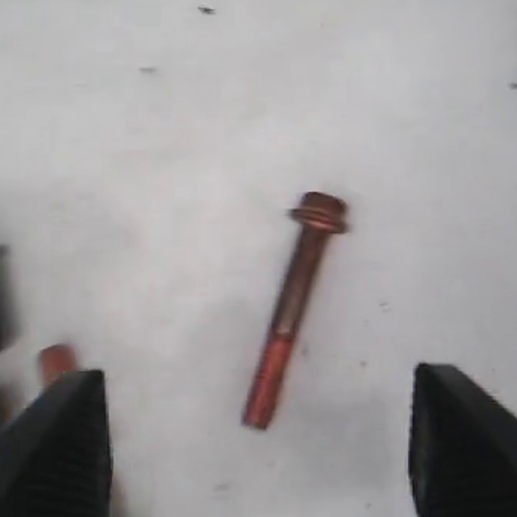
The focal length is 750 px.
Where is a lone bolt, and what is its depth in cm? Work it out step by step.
Pixel: (295, 309)
Endpoints: (270, 424), (325, 195)
Size in pixels = sqrt((325 - 270)^2 + (424 - 195)^2) = 236 px
Actual size ≈ 8.2 cm
Depth = focal length * actual size / size in pixels = 750 * 8.2 / 236 = 26.1 cm
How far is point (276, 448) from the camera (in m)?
0.252
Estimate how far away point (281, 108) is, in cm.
29.5
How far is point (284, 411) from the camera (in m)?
0.255
